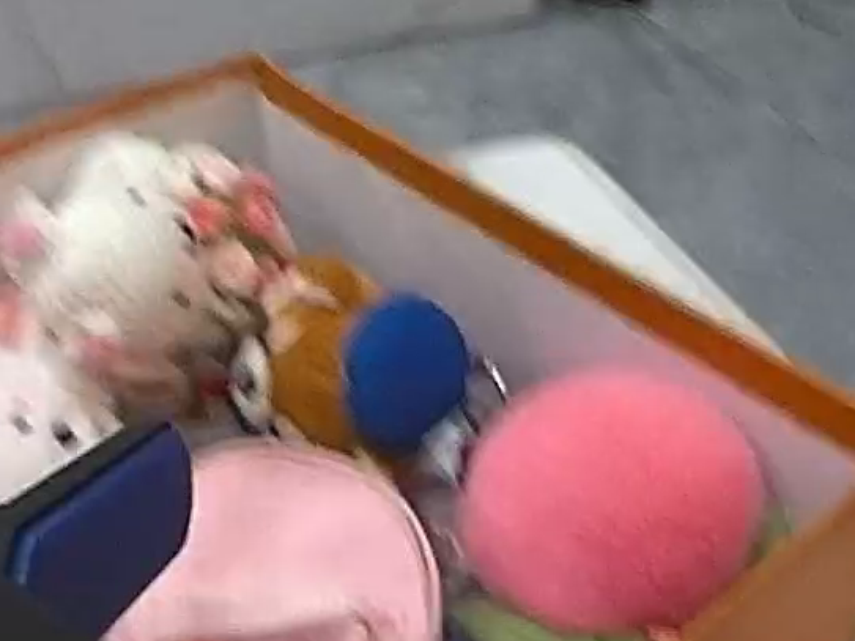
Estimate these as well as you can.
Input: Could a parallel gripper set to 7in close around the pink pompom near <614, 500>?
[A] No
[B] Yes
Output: [B]
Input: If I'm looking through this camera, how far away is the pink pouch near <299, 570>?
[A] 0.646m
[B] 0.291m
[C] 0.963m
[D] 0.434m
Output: [B]
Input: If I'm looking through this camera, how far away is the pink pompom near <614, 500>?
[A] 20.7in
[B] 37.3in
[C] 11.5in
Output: [C]
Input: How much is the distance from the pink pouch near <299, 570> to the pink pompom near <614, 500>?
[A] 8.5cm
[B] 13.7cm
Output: [A]
